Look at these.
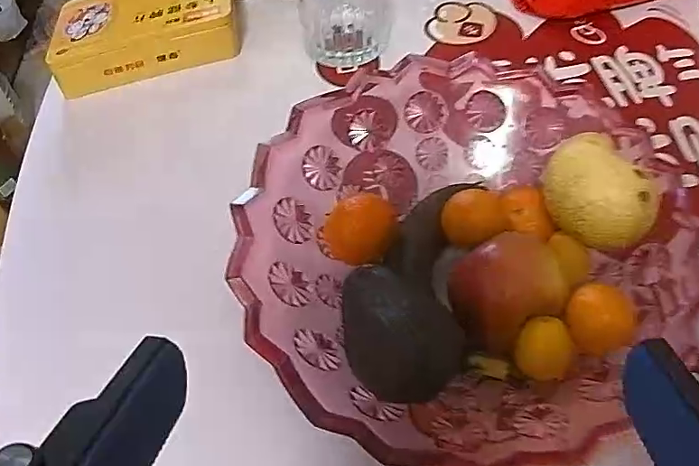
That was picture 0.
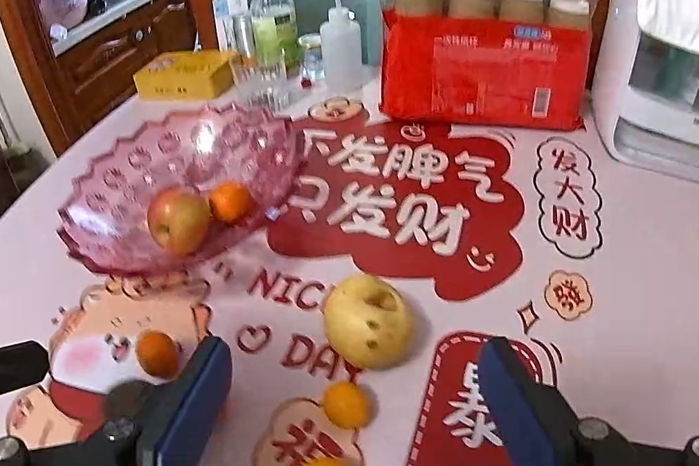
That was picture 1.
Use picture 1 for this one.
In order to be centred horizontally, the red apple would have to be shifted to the right.
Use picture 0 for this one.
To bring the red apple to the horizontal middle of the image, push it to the left.
